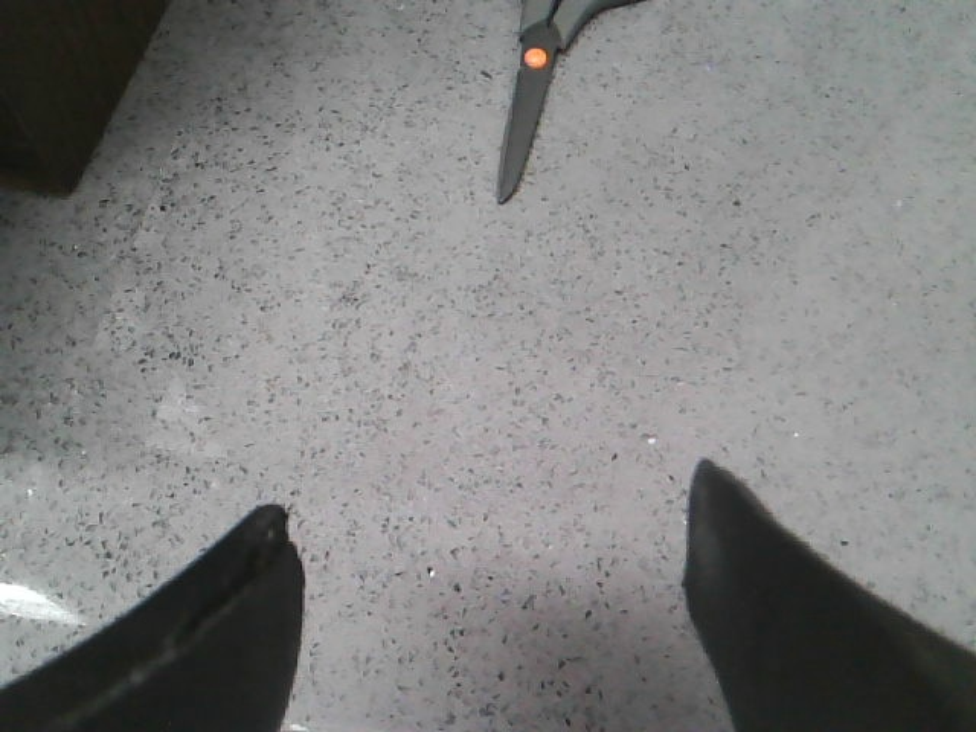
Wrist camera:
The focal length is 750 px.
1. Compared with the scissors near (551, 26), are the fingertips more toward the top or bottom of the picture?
bottom
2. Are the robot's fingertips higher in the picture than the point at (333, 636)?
yes
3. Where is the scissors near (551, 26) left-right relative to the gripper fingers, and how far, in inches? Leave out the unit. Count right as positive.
1.0
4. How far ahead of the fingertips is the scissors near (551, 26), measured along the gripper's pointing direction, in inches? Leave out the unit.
11.2
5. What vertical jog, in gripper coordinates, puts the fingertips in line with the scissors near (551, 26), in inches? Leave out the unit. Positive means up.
3.5
